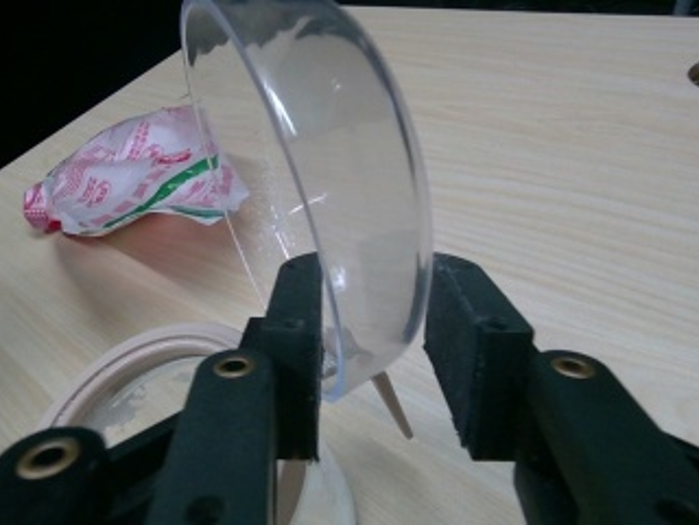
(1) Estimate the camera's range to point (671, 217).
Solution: Somewhere near 10.1 inches.
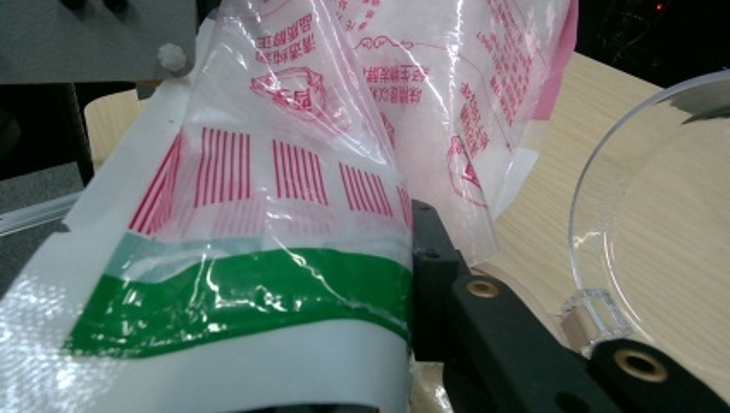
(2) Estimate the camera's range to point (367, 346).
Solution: Somewhere near 2.4 inches.
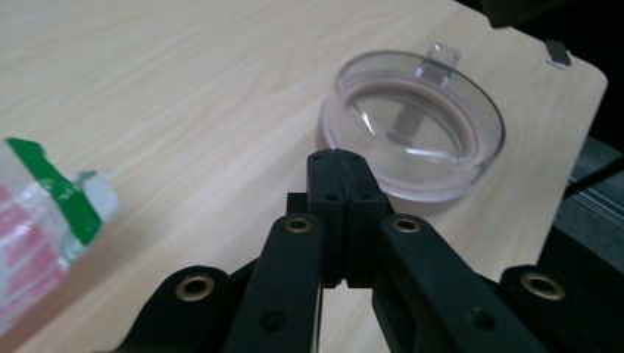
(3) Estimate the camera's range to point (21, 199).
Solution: Somewhere near 5.4 inches.
